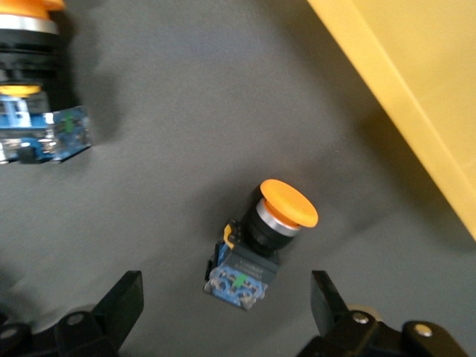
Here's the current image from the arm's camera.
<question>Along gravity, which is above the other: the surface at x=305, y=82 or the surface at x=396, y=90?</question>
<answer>the surface at x=396, y=90</answer>
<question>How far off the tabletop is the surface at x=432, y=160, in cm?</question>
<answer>3.0 cm</answer>
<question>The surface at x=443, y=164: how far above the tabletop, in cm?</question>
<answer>3.1 cm</answer>
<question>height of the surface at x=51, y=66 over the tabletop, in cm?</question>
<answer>2.1 cm</answer>
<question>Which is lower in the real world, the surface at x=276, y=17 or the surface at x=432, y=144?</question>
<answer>the surface at x=276, y=17</answer>
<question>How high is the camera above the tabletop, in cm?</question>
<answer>17.1 cm</answer>
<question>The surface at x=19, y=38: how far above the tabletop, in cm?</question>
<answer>2.8 cm</answer>
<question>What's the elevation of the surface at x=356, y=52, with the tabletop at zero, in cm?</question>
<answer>2.9 cm</answer>
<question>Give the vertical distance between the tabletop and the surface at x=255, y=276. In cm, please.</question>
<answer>2.4 cm</answer>
